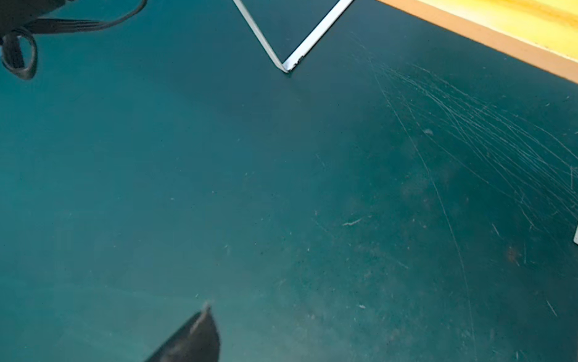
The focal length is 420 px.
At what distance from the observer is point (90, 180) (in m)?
0.451

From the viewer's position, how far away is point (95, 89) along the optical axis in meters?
0.515

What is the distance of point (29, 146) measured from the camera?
517mm

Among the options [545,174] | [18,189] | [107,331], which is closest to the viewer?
[545,174]

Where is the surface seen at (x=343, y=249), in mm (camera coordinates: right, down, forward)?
(41, 44, 305)

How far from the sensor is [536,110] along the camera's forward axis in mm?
275

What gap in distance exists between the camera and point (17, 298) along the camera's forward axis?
42.3 centimetres

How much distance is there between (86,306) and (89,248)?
47 mm

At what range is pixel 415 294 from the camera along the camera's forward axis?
0.886 ft

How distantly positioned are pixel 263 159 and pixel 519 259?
217mm

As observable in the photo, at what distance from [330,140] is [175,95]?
0.618 ft

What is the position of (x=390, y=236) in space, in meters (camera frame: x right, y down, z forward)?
(0.073, 0.035, 0.293)

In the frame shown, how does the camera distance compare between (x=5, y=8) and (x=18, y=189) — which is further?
(x=18, y=189)

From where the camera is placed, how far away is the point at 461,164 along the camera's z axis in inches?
11.31

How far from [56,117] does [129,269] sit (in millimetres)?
226

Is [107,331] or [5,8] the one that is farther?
[107,331]

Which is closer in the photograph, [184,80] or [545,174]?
[545,174]

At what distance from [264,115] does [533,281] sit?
25.5cm

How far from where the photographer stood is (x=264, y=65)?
41.9 centimetres

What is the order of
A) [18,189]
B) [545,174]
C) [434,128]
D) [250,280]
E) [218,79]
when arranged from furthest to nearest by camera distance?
[18,189] > [218,79] > [250,280] > [434,128] > [545,174]

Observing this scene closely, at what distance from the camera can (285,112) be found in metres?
0.382

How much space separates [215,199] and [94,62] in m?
0.274

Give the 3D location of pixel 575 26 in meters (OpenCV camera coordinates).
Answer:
(0.099, -0.049, 0.121)
